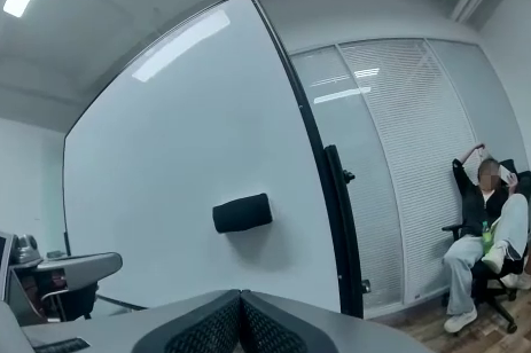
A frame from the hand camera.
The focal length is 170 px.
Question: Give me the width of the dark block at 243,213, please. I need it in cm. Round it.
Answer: 5 cm

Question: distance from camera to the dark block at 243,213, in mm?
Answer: 290 mm

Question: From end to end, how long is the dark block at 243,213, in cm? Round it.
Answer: 10 cm

